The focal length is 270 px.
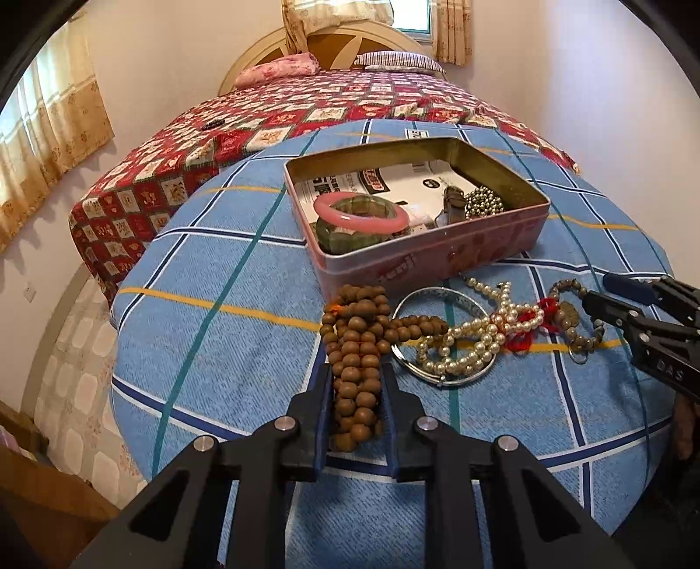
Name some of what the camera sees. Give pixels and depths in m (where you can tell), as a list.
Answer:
- pink bangle (362, 211)
- pearl necklace (477, 333)
- red patterned quilt (350, 110): 0.476 m
- brown wooden bead strand (357, 350)
- silver bangle (442, 342)
- pink tin (438, 258): 0.164 m

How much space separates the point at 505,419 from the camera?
120 mm

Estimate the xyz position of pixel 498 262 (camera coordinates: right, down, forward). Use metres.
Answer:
(0.116, -0.031, 0.192)

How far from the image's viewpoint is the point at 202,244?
0.210 meters

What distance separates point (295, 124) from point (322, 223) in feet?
1.341

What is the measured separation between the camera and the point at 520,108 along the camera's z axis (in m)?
1.477

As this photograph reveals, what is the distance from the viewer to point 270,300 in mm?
175

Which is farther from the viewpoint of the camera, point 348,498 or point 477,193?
point 477,193

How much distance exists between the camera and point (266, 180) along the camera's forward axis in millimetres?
276

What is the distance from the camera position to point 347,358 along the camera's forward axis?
0.112 metres

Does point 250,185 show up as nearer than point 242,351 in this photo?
No

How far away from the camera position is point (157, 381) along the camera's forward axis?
12.6cm

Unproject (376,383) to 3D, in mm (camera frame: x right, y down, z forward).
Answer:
(9, 32, 103)

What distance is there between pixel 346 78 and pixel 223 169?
1.149 m

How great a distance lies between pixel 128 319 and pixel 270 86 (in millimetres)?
1658

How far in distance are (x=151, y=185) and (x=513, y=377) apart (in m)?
0.764

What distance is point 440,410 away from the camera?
0.129 metres

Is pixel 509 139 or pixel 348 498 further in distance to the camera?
pixel 509 139
